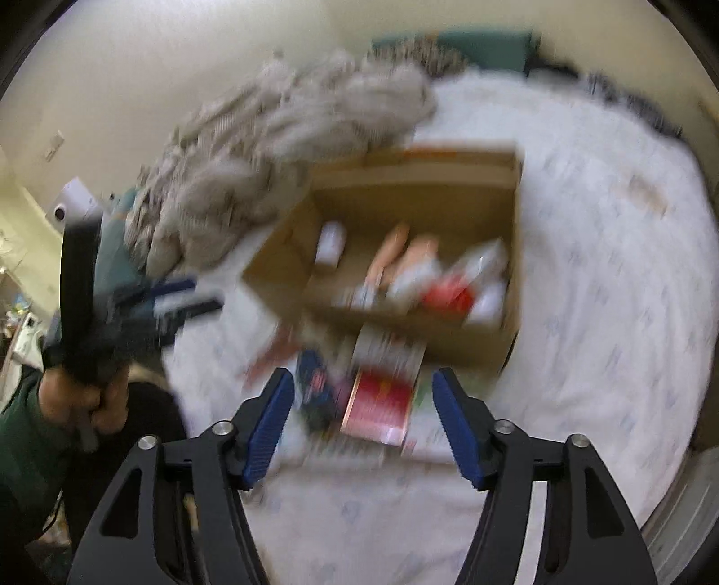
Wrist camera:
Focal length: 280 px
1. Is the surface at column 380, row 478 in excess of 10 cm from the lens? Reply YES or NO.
YES.
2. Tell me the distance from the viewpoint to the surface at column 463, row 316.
Approximately 25.6 cm.
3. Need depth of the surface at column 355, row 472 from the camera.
Approximately 22.5 cm.
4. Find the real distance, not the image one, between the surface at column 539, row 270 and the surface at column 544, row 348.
Approximately 9.9 cm.
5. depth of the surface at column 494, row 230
Approximately 30.6 cm.
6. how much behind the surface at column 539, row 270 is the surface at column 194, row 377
Approximately 7.5 cm.
